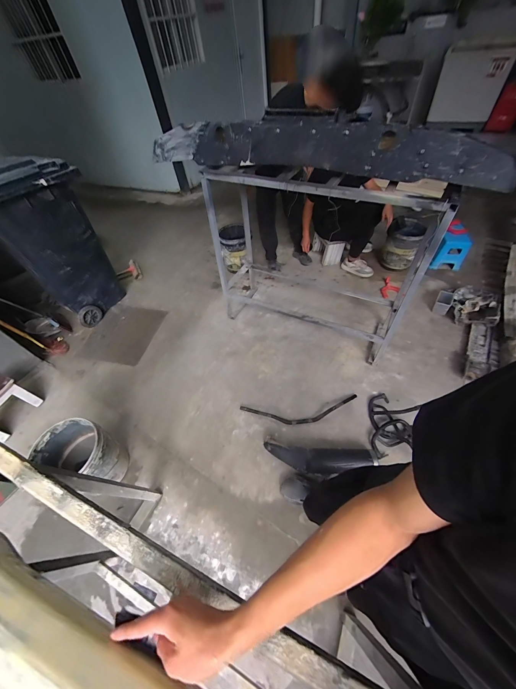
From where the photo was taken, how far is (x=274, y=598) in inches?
12.40

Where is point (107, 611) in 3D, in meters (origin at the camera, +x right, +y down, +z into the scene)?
(-0.619, 1.101, 1.070)

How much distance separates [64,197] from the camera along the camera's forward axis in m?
1.627

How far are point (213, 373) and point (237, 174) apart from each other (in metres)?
1.129

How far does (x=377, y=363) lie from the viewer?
1695 mm

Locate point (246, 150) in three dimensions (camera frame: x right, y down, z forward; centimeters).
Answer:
(-5.6, -92.2, 123.6)

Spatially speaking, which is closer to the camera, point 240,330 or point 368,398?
point 368,398

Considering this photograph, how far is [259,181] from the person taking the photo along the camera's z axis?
121.4 cm

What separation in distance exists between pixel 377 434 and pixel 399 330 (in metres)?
0.798

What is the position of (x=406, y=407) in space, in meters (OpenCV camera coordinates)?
(0.850, 0.362, 1.485)

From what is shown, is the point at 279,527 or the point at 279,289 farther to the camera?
the point at 279,289

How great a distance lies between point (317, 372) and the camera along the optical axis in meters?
1.696

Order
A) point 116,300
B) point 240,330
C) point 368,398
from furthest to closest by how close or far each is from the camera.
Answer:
point 116,300
point 240,330
point 368,398

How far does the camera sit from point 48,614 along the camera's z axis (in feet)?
1.111

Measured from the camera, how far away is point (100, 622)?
0.357 meters

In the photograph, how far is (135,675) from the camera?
0.305 meters

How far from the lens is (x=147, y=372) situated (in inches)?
67.97

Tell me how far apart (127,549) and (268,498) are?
0.998 metres

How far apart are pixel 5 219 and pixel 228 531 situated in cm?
206.9

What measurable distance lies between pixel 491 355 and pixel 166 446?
2.058 metres

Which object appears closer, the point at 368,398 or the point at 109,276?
the point at 368,398

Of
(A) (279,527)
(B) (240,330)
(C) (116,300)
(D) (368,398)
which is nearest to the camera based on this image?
(A) (279,527)

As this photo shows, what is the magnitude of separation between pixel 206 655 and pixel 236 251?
2.241m
